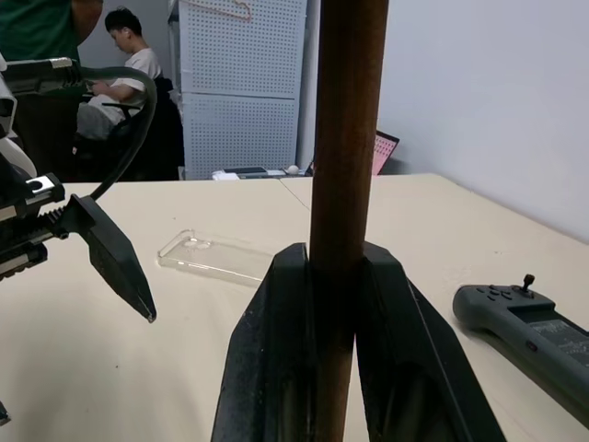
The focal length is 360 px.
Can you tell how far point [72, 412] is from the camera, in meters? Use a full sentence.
Relative to the camera, point [72, 412] sits at a depth of 0.230 meters.
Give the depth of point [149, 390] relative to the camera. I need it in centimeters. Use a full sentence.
The range from the camera to point [149, 390] is 24.9 centimeters.
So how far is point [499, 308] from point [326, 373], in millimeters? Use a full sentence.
Point [326, 373] lies at a distance from point [499, 308] of about 299 millimeters.
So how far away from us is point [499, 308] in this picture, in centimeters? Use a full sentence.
From the viewpoint of this photo, point [499, 308] is 32.2 centimeters away.
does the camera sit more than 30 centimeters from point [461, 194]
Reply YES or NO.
YES
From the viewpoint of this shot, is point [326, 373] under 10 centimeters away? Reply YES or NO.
YES
